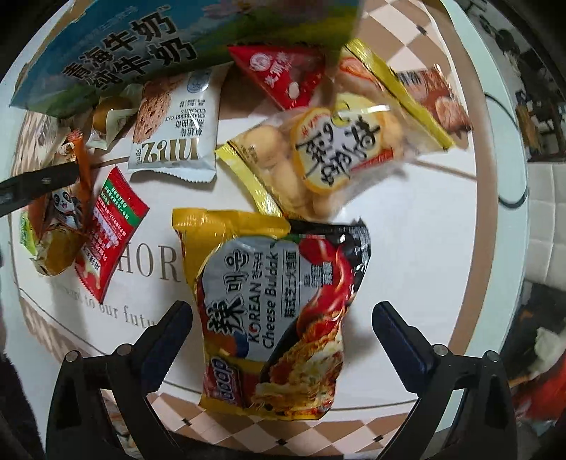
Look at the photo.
the spot at (103,329) depth value (cm)	19
